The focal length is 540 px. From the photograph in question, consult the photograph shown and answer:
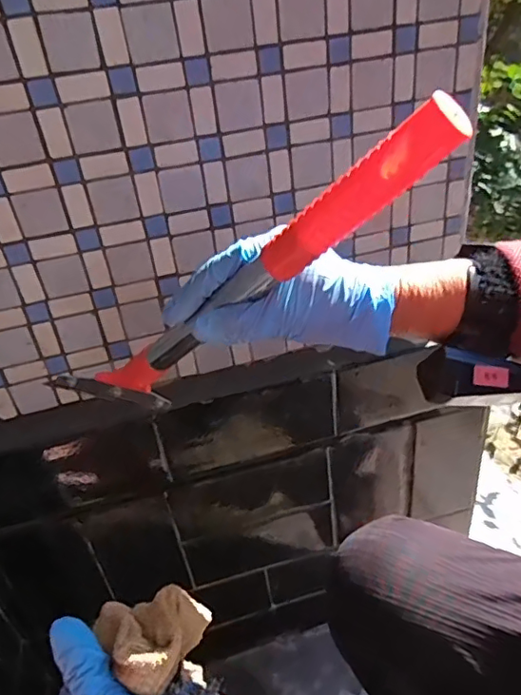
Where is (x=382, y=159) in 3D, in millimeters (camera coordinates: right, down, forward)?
(55, -85, 242)

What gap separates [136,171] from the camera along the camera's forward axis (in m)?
0.470

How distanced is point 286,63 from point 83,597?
0.666 meters

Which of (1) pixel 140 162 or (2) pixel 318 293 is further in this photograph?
(1) pixel 140 162

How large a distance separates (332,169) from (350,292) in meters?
0.232

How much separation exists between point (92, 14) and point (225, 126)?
12.9 centimetres

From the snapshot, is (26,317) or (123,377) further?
(26,317)

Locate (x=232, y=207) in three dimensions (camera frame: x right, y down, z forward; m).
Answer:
(-0.026, -0.131, 0.509)

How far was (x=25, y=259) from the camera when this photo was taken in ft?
1.595

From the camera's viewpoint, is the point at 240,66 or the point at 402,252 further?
the point at 402,252

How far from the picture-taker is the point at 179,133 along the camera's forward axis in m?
0.464

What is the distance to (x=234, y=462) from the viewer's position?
647mm

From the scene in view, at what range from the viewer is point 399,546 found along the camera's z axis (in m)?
0.443

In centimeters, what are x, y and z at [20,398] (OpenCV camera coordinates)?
(-24.7, 5.3, 56.6)

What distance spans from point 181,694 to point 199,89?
43.7 centimetres

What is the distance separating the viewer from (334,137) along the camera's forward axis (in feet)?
1.646

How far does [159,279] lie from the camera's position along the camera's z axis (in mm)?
529

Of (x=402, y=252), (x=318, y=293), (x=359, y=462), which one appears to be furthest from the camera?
(x=359, y=462)

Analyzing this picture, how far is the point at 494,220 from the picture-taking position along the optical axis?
96.51 inches

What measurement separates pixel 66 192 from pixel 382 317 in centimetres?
29.6

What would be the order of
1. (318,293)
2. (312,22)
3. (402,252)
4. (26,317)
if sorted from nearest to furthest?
1. (318,293)
2. (312,22)
3. (26,317)
4. (402,252)

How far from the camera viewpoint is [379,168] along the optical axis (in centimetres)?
24.4

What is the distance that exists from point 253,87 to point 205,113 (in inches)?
1.81
